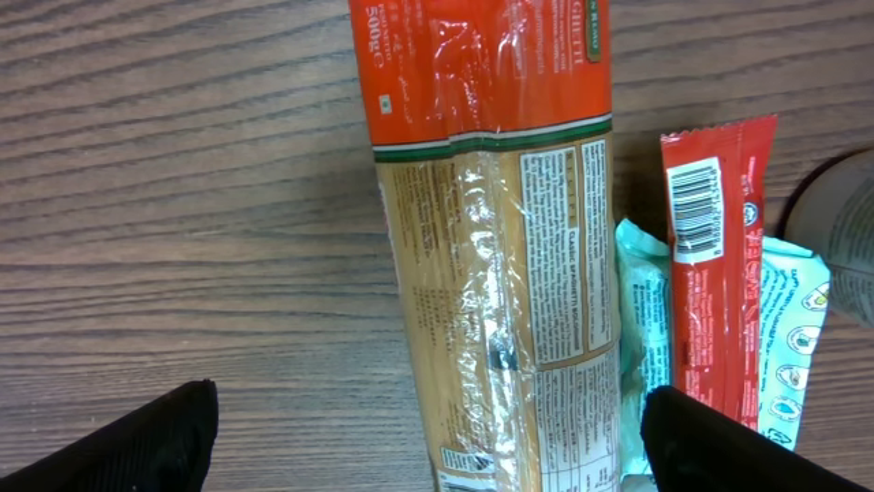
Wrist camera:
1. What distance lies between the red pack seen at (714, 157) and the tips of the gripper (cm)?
11
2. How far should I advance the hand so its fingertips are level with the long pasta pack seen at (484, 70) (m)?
0.06
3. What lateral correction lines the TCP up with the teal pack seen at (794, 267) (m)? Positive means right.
+0.12
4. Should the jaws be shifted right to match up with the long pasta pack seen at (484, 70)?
Yep.
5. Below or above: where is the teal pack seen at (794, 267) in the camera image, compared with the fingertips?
Above.
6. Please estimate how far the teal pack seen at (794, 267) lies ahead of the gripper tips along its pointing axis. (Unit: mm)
64
